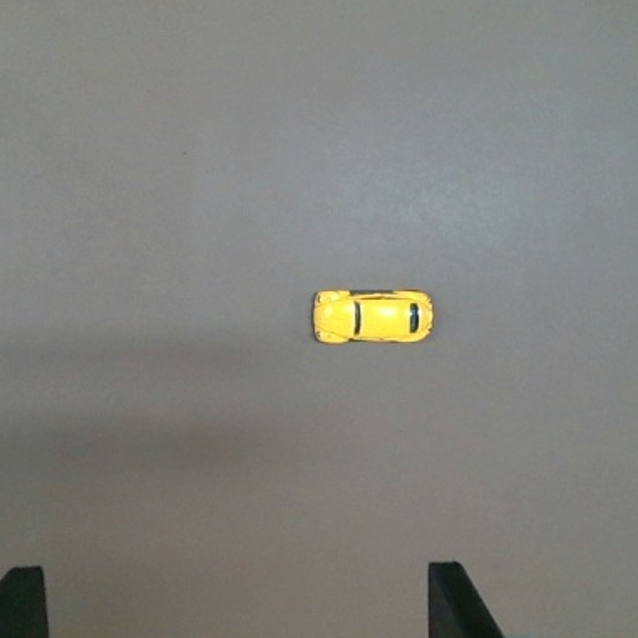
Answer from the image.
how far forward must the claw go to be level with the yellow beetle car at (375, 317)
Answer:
39.7 cm
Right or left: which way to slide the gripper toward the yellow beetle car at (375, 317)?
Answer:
right
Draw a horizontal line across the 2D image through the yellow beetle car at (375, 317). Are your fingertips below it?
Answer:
yes
